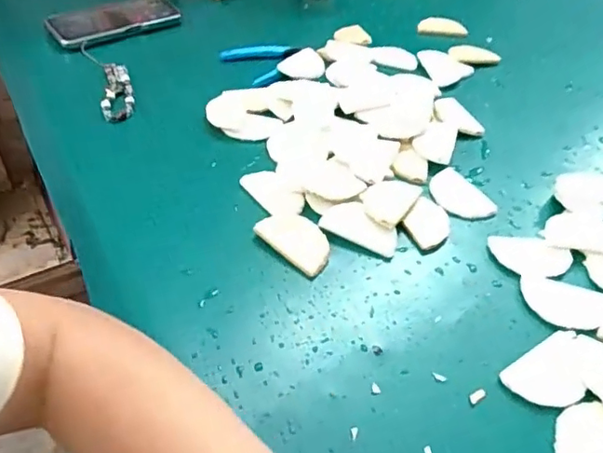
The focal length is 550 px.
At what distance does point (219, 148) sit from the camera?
576mm

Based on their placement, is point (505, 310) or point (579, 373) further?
point (505, 310)

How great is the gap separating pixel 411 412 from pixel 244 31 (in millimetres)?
565

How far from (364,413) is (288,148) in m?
0.29

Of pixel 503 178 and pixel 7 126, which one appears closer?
pixel 503 178

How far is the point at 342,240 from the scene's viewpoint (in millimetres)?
485

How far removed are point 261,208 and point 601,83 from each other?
0.51 metres

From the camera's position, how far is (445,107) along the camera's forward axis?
24.68 inches

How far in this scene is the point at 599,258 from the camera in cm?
47.5

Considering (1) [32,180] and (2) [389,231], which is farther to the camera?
(1) [32,180]

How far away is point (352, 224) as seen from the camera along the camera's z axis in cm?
49.1

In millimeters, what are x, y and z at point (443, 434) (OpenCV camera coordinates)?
(95, 139, 366)

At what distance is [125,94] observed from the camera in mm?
628

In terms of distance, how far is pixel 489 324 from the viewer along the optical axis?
43.0cm

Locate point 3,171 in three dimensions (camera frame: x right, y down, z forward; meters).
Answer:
(-0.719, -0.131, 1.323)

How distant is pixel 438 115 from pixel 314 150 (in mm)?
155

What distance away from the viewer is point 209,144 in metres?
0.58

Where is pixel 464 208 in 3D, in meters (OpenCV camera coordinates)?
(0.156, -0.017, 0.523)

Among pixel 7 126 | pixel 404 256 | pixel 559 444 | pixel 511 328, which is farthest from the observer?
pixel 7 126

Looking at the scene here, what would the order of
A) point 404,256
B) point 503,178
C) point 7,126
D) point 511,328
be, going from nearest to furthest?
point 511,328 → point 404,256 → point 503,178 → point 7,126

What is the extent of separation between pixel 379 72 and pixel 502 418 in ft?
1.50

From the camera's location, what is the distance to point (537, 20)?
853 millimetres

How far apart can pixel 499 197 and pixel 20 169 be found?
3.985ft
